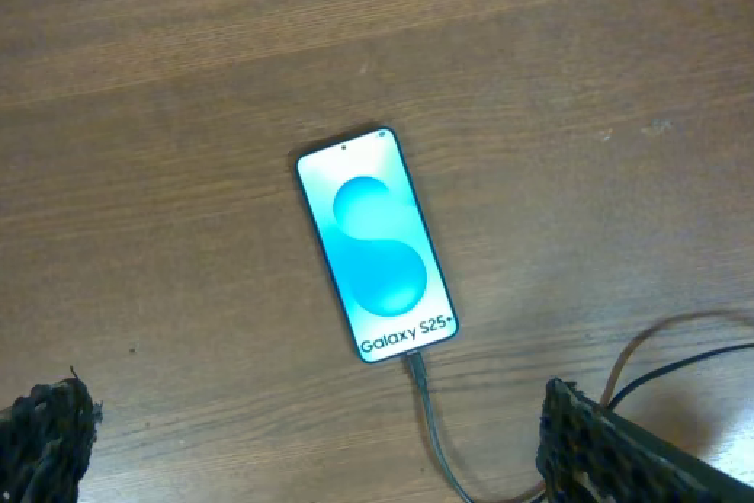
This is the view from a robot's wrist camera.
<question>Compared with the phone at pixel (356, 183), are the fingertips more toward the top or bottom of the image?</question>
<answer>The fingertips are nearer the bottom of the image than the phone at pixel (356, 183).</answer>
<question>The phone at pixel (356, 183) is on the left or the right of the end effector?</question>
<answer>The answer is right.</answer>
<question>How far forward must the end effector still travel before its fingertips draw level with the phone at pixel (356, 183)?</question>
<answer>It's 10 in.</answer>
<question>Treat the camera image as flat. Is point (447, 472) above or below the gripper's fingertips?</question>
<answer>Point (447, 472) appears below the gripper's fingertips in the camera image.</answer>
